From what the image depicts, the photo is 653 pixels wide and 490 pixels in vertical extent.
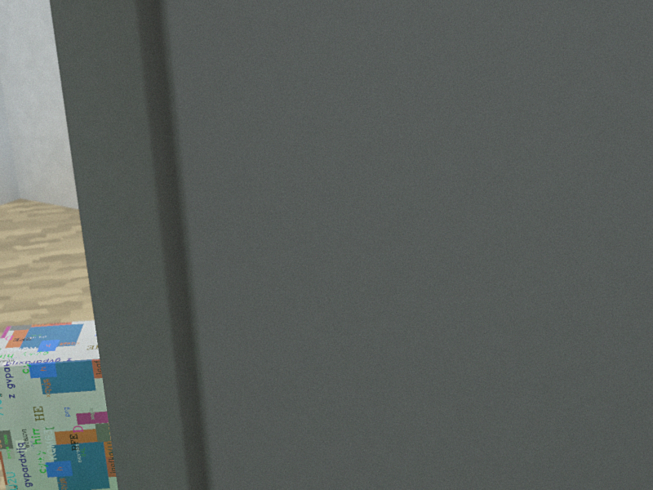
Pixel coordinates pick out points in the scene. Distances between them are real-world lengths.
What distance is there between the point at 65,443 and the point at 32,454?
0.025 metres

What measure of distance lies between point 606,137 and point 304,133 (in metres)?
0.054

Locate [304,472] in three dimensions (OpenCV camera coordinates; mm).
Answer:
(-4, 39, 161)

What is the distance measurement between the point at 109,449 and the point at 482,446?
20.88 inches

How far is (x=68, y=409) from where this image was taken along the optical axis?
64.5cm

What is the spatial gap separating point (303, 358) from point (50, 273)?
380.3cm

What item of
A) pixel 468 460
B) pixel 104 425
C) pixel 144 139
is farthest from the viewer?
pixel 104 425

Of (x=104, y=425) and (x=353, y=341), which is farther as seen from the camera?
(x=104, y=425)

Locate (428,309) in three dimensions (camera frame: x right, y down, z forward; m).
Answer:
(0.017, 0.011, 0.158)

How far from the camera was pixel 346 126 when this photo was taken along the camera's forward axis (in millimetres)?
143

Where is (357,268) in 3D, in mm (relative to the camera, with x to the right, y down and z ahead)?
(5, 4, 151)

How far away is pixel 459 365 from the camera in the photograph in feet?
0.540

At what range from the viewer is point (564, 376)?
0.173 meters

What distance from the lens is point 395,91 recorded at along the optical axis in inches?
5.65

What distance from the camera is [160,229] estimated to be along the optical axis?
14.3 cm

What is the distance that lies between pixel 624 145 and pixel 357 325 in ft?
0.183

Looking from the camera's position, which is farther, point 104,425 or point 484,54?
point 104,425

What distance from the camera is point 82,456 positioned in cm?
65.9

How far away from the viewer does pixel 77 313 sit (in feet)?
11.175

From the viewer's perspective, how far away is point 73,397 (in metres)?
0.642

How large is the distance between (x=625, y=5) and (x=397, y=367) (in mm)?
71

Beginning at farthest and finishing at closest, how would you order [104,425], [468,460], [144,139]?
1. [104,425]
2. [468,460]
3. [144,139]
